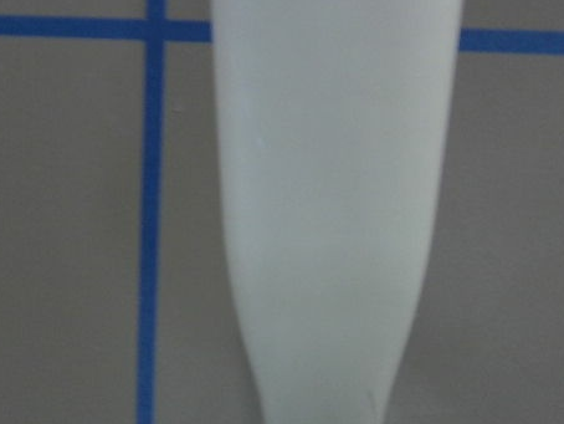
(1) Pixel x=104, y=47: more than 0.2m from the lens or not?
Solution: yes
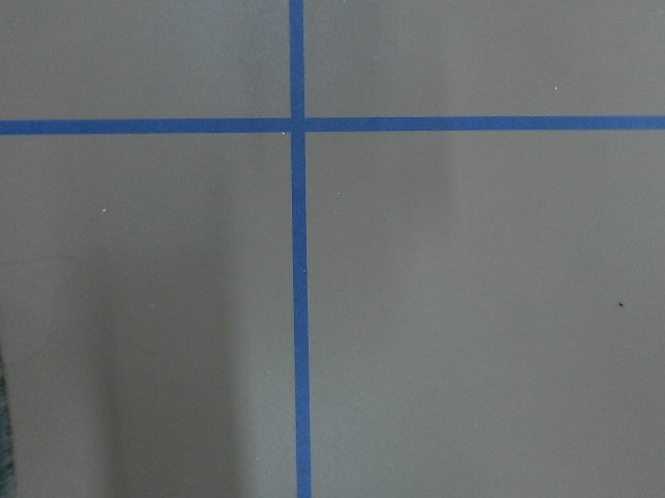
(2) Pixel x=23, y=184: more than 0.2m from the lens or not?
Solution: yes
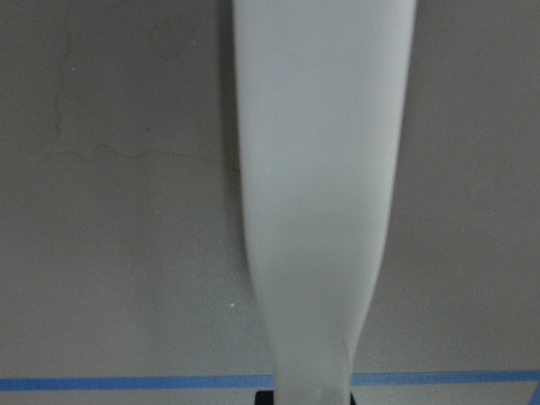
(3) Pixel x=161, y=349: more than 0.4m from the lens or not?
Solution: no
